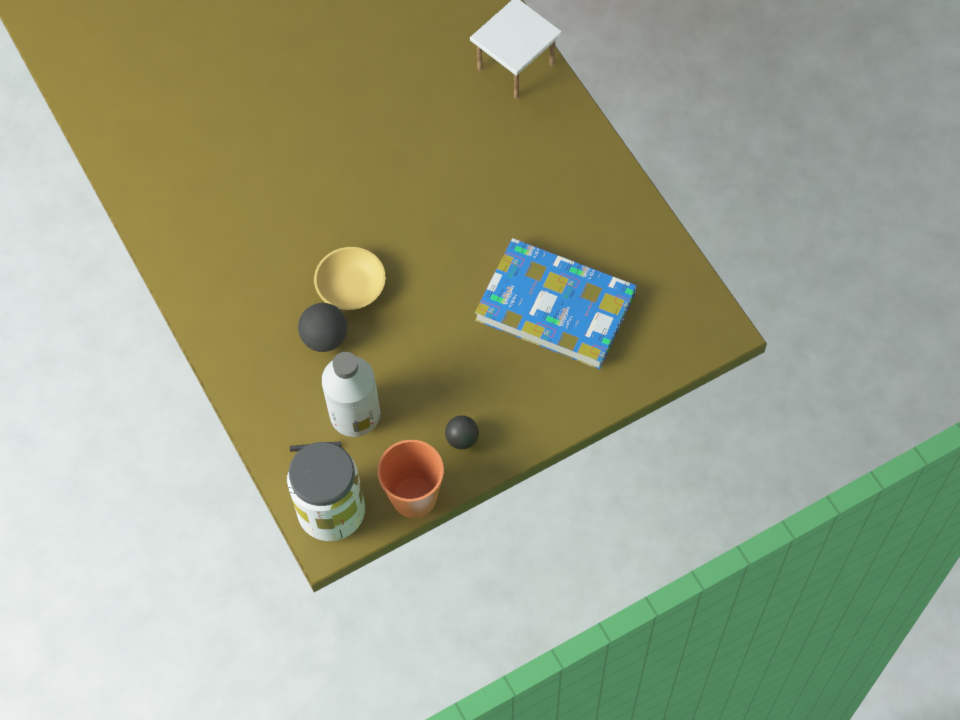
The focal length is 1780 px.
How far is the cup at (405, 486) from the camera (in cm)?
219.5
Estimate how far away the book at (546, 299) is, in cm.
233.4
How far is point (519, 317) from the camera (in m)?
2.296
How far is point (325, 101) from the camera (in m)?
2.473
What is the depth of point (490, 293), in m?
2.312
